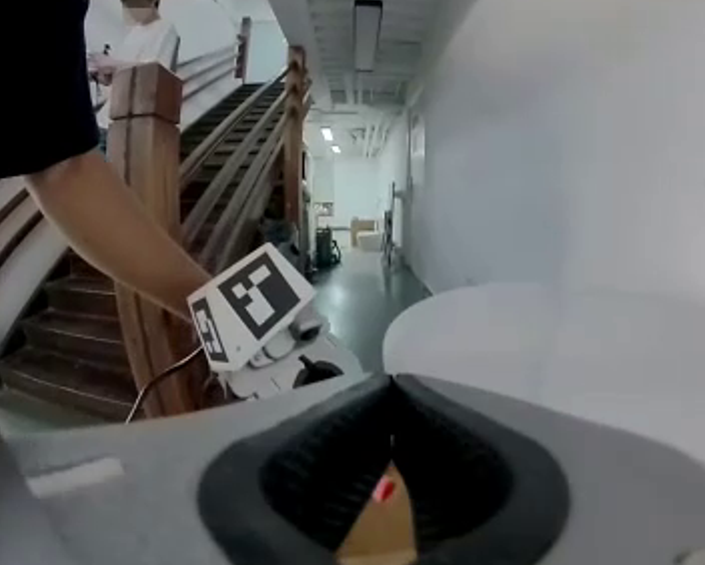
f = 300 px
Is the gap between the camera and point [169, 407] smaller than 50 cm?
No
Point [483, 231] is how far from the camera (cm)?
From the viewpoint of this photo, point [483, 231] is 162.3 cm away.
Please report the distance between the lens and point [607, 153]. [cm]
Point [607, 153] sits 61.7 cm from the camera.
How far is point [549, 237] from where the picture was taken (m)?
In this image, the depth of point [549, 237] is roughly 0.983 m.
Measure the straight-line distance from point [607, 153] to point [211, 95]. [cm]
The distance of point [607, 153] from point [211, 95] is about 584.5 cm.
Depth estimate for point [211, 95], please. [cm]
From where the picture was taken, point [211, 95] is about 447.7 cm away.
